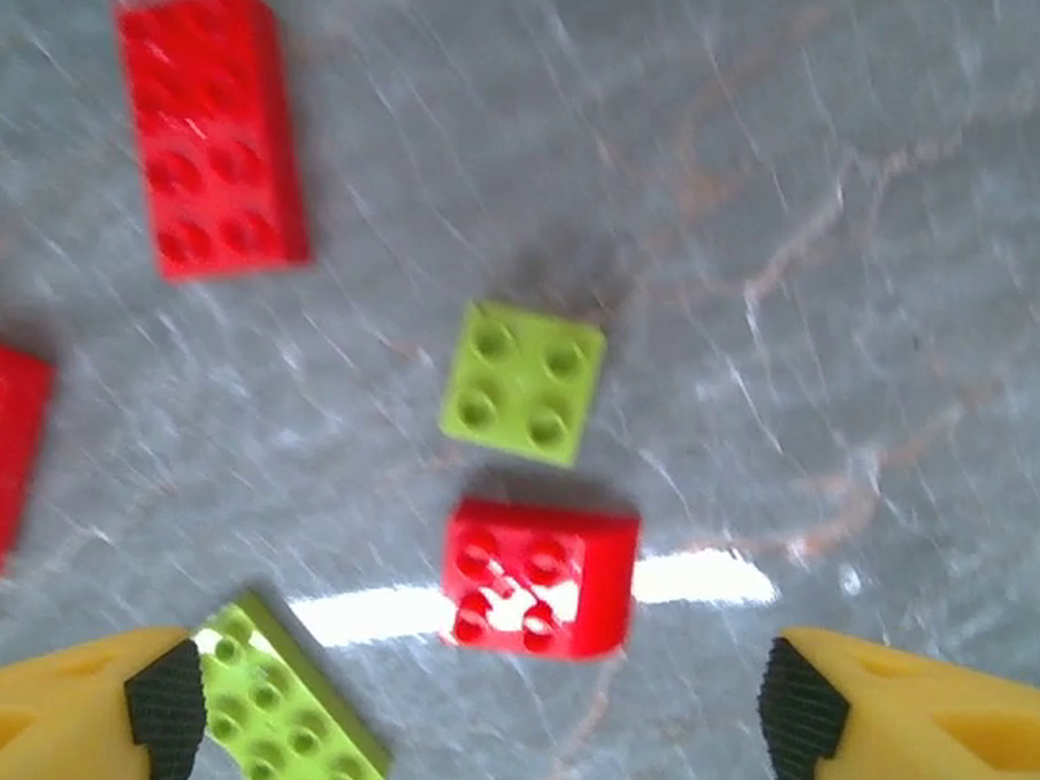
A gripper closing on the green square at (522, 381) needs an opening of about 0.032 metres.
The green square at (522, 381) is at a depth of 0.170 metres.
